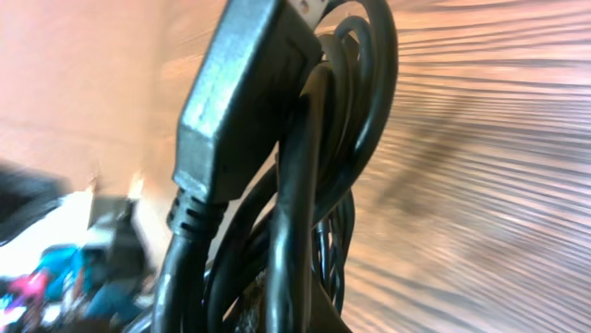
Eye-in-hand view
**Point (522, 35) or point (38, 217): which one is nearer the camera? Answer in a sentence.**
Of point (38, 217) and point (522, 35), the one nearer the lens is point (522, 35).

**Give me the direct distance from point (132, 172) to point (38, 217). No need to be exact. Tell me briefly.**
Straight-line distance, point (132, 172) to point (38, 217): 72 centimetres.

**Work out how far point (525, 229) is from the camera's viewpoint. No need to be exact. Answer in a sentence.**
The estimated depth of point (525, 229) from the camera is 14 centimetres.

